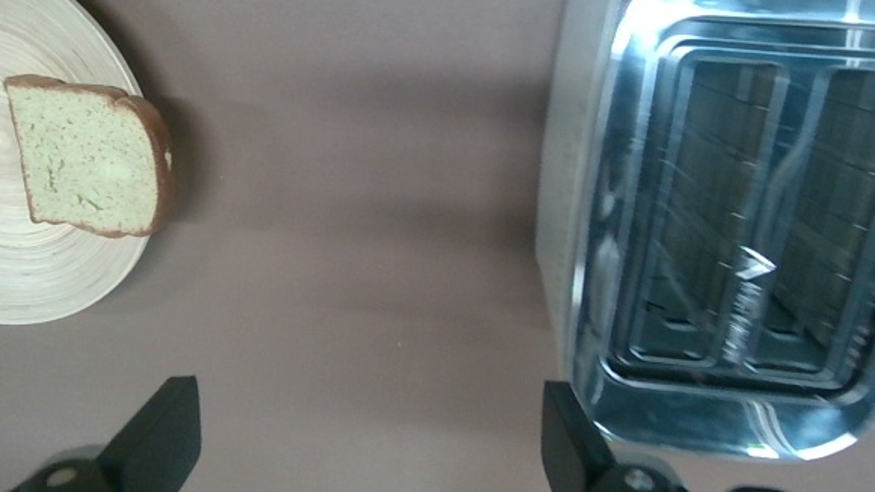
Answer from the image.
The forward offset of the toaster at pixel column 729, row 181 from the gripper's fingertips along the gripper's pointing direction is 105 mm.
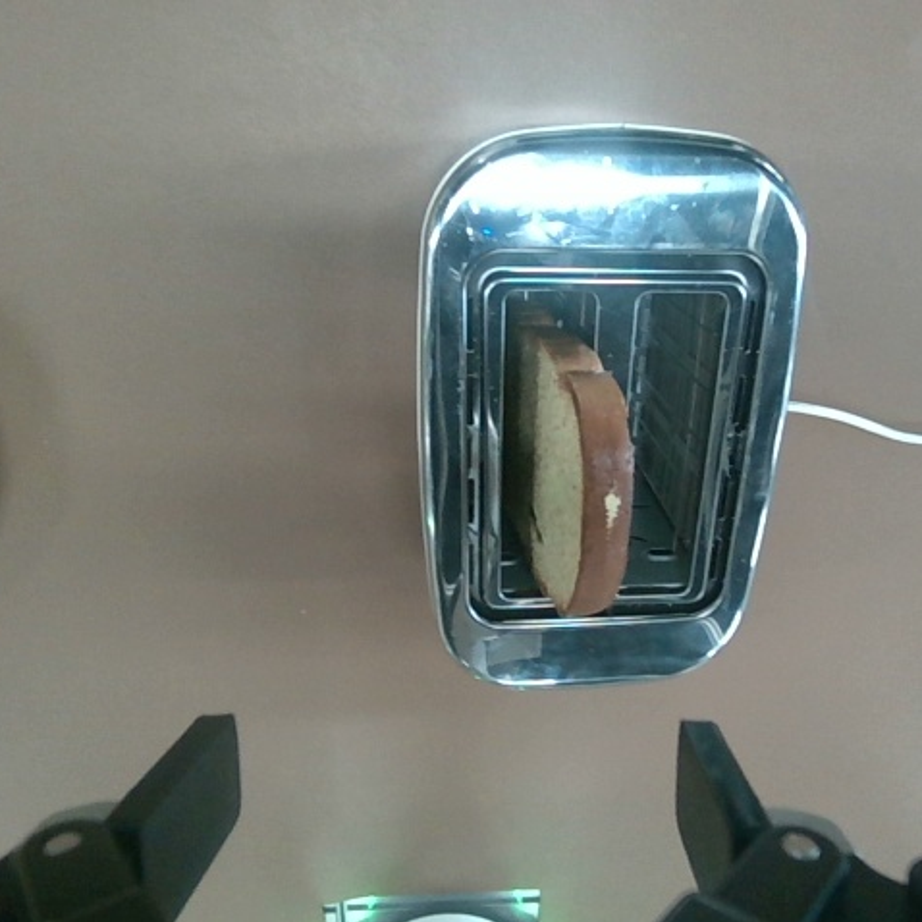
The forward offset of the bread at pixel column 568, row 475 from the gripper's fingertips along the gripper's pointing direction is 116 mm.
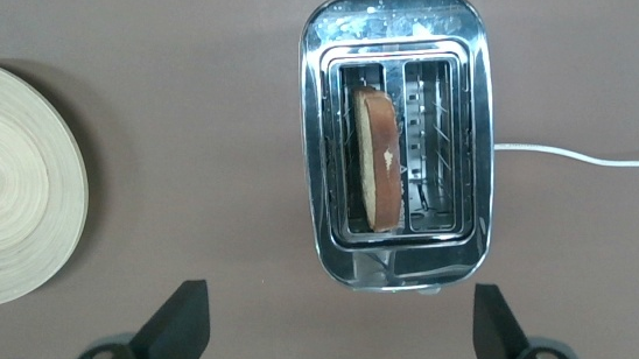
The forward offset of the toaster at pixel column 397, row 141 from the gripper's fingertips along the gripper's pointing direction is 154 mm.
